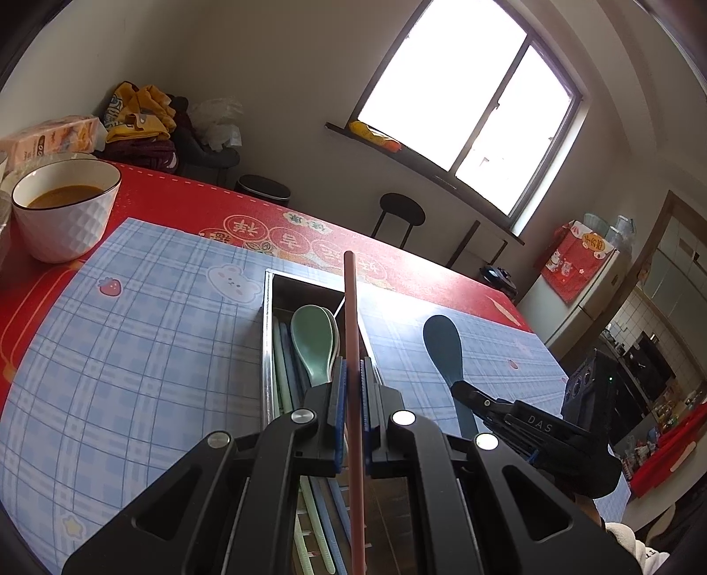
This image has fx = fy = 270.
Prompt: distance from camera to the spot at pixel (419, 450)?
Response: 2.5 in

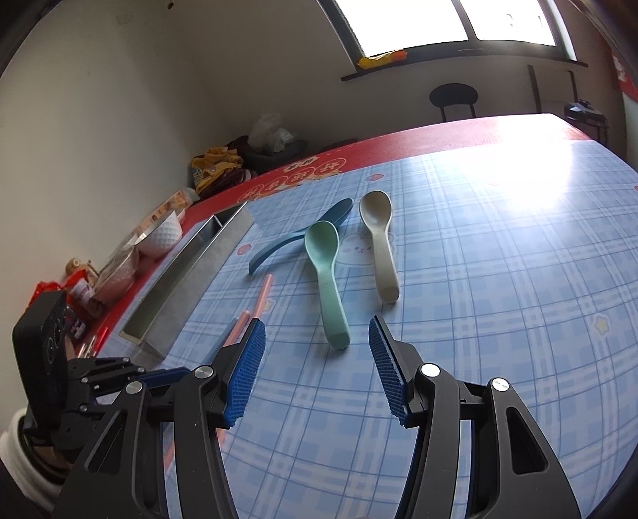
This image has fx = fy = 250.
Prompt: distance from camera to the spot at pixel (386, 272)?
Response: 7.0 in

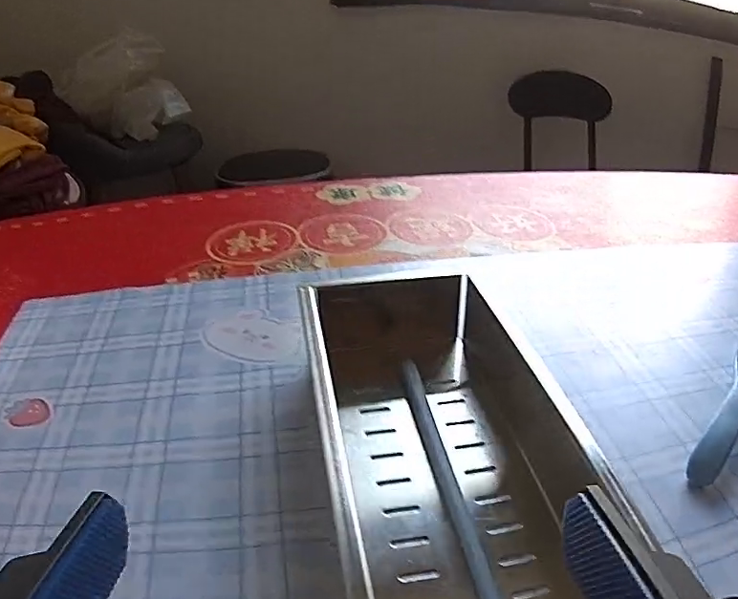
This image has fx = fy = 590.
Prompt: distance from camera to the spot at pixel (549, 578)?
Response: 7.4 in

